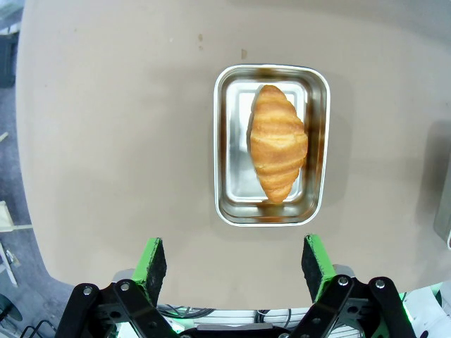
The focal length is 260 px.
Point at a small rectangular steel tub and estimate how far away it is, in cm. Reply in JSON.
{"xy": [242, 203], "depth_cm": 35.0}
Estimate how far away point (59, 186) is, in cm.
35.2
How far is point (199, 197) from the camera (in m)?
0.348
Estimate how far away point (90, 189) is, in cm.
35.0
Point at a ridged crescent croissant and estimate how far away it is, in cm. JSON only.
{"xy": [279, 141], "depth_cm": 28.0}
